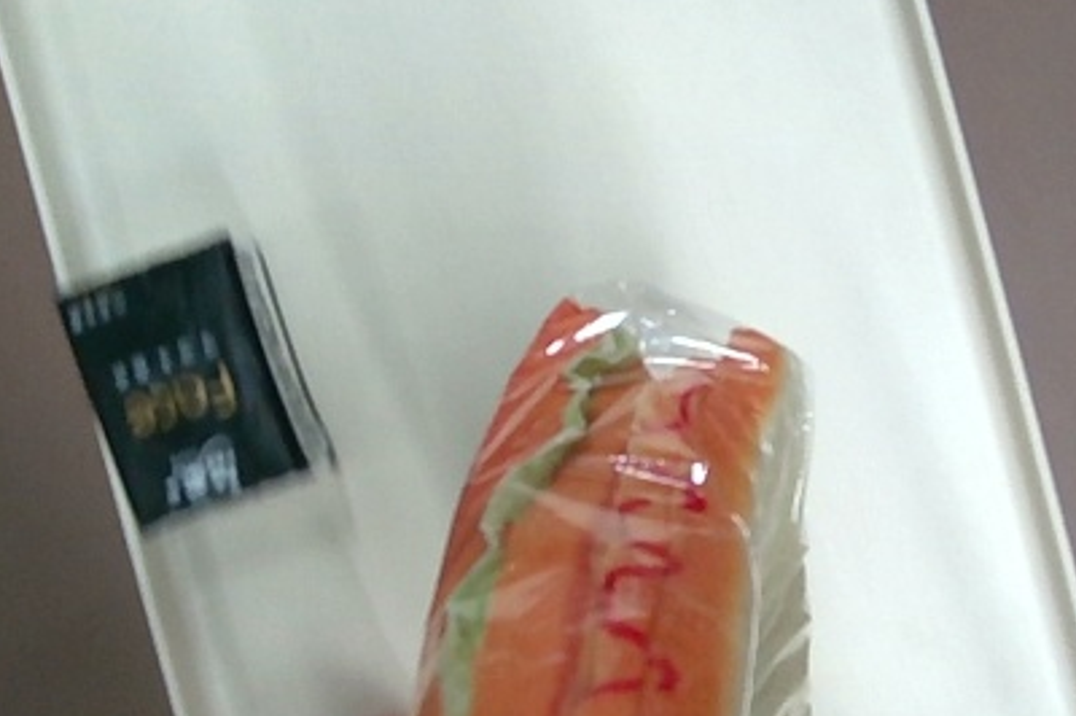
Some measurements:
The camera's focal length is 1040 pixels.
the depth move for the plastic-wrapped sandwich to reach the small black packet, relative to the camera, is farther
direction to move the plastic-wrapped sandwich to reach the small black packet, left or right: left
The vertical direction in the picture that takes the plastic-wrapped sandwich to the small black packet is up.
